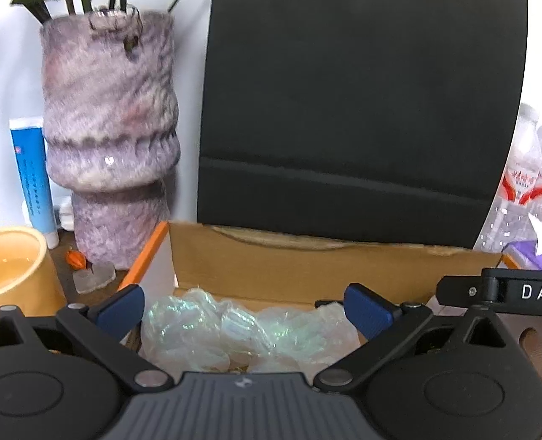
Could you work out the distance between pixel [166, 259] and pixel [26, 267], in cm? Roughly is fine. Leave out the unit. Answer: 13
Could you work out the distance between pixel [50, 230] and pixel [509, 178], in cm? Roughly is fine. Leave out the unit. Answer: 54
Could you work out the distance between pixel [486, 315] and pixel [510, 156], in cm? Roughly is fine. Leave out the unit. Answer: 33
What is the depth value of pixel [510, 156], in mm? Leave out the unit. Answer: 296
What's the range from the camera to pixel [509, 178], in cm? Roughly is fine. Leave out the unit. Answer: 30
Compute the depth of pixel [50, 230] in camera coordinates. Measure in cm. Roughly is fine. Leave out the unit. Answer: 29
